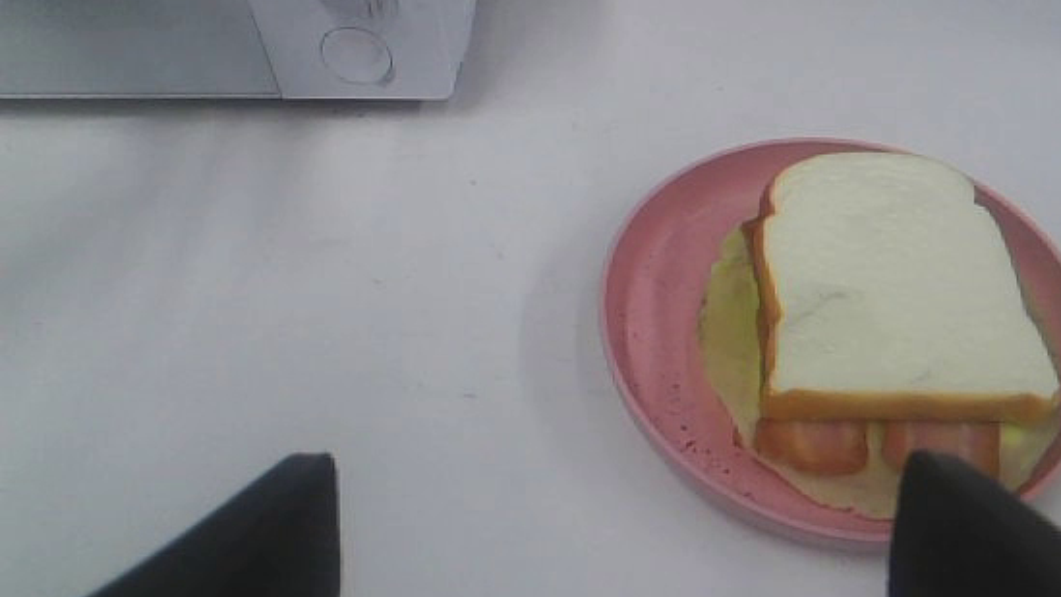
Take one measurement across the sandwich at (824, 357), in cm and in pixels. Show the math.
Actual size ≈ 12.8 cm
Edge pixels: (721, 400), (1016, 280)
Size in pixels = √((1016 - 721)² + (400 - 280)²) = 318 px
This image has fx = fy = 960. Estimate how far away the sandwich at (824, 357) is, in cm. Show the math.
Distance = focal length · actual size / size in pixels = 960 · 12.8 / 318 = 38.6 cm
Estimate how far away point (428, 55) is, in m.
0.499
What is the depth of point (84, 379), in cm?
43.0
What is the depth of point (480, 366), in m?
0.432
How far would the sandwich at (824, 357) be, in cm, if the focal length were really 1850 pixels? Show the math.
Distance = focal length · actual size / size in pixels = 1850 · 12.8 / 318 = 74.5 cm
